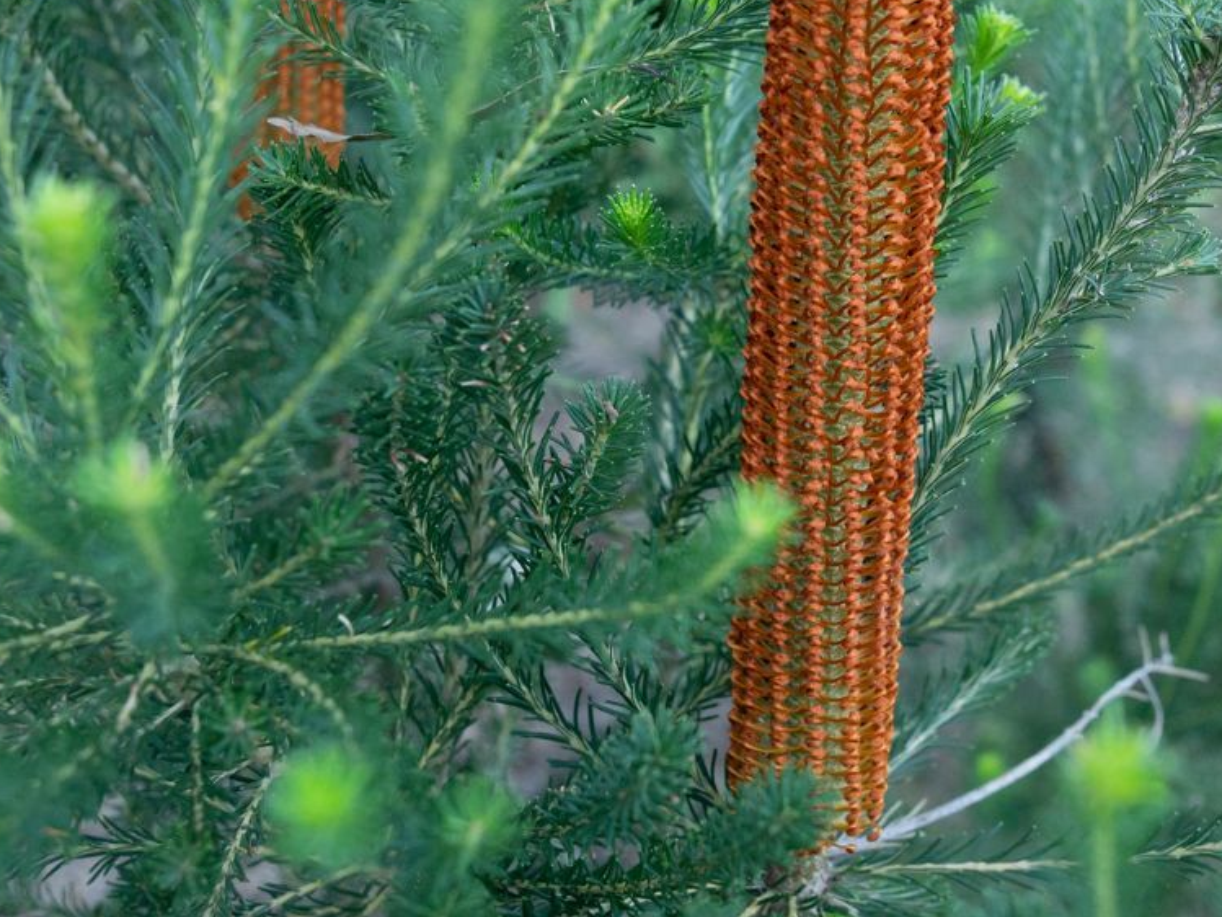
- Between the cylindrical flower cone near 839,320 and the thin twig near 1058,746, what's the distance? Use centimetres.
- Approximately 10.5 centimetres.
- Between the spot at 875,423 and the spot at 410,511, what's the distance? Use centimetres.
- Approximately 8.4 centimetres.
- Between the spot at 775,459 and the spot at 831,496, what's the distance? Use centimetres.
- Approximately 1.2 centimetres.
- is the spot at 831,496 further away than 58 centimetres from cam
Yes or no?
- no
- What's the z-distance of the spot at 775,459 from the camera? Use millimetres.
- Roughly 371 millimetres.
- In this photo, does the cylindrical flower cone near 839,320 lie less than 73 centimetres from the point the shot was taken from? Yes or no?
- yes
